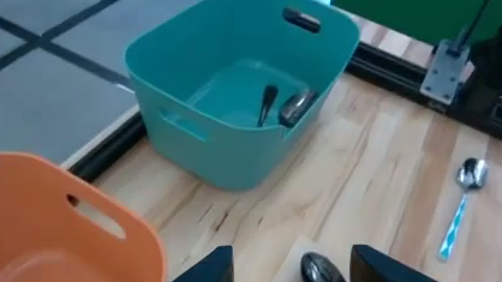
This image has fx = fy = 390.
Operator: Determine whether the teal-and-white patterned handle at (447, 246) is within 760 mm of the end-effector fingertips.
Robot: yes
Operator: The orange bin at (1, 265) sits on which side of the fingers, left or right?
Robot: left
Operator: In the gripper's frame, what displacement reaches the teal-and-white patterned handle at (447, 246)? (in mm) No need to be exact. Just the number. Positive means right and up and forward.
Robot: [208, -153, 305]
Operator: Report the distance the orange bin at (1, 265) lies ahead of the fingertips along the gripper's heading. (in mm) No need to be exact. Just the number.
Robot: 205
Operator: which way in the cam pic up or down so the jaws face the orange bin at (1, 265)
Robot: down
